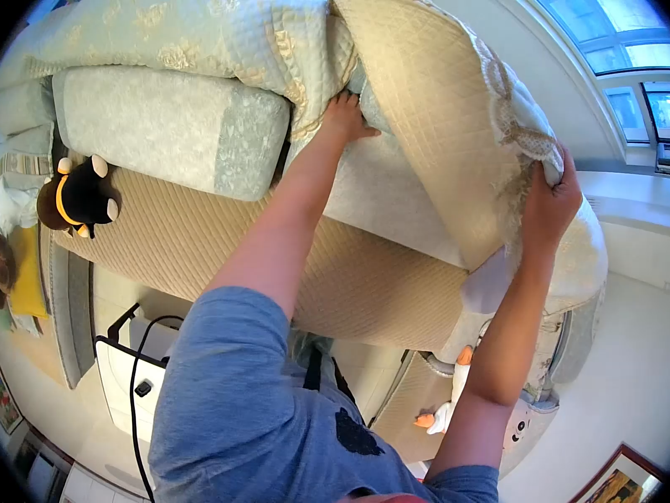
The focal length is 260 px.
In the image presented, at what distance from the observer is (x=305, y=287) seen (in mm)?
864

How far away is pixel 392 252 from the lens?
930 mm

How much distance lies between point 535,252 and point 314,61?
1.642 ft

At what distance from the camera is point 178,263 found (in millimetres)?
775

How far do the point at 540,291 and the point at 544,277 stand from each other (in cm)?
1.8

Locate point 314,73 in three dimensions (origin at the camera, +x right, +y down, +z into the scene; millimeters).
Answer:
(-44, -361, 427)

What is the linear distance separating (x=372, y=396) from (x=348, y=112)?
5.846ft

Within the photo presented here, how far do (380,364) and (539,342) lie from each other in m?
1.045

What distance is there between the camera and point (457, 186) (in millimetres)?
381

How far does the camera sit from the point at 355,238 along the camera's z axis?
2.930 ft

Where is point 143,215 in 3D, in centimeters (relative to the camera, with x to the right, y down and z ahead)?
(-66.5, -12.4, 70.3)

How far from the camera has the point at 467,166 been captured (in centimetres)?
32.4

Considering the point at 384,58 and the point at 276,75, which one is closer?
the point at 384,58

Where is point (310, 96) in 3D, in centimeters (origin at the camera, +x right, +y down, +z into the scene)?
(-5.4, -32.7, 47.0)

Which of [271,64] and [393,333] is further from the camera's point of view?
[393,333]

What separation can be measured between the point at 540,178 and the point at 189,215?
0.893 meters

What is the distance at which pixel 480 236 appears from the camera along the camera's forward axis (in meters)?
0.436

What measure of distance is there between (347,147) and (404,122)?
219 mm

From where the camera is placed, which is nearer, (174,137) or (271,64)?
(271,64)

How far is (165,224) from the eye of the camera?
0.729 metres

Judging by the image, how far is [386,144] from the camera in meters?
0.556

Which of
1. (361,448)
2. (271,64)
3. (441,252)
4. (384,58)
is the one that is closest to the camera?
(361,448)

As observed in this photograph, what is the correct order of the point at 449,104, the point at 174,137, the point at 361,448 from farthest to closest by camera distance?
the point at 174,137, the point at 449,104, the point at 361,448
